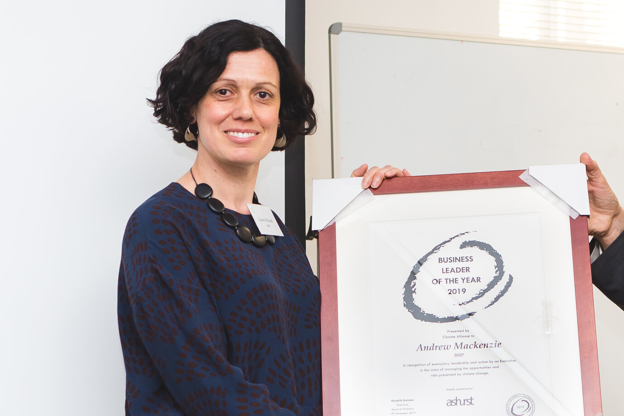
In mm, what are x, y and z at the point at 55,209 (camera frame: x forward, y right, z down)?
(1959, -598, 7)

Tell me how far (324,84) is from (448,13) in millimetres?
666

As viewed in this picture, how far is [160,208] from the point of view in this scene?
1.55 metres

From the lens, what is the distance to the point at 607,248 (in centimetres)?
187

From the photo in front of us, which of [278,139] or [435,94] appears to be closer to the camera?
[278,139]

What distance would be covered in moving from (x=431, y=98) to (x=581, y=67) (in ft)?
1.88

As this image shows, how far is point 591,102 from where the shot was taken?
111 inches

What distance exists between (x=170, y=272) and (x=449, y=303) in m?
0.57

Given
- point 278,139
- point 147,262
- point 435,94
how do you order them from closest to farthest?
point 147,262
point 278,139
point 435,94

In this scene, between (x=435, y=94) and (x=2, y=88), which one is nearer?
(x=2, y=88)

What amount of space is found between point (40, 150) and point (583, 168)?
4.08ft

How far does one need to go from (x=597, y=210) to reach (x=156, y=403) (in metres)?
1.11

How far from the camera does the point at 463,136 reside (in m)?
2.75

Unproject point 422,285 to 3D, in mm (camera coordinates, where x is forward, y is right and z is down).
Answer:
(1663, 231, 161)

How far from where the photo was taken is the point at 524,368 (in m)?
1.58

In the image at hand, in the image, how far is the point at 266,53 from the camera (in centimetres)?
172

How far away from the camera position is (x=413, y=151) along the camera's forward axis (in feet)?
8.90

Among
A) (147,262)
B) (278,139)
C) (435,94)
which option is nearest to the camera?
(147,262)

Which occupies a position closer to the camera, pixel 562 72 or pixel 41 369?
pixel 41 369

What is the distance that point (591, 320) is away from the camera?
1.60m

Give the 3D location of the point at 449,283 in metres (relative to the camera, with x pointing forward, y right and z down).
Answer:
(1.66, 0.29, 0.16)

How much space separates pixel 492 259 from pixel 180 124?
71cm

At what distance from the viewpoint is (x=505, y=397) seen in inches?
61.8
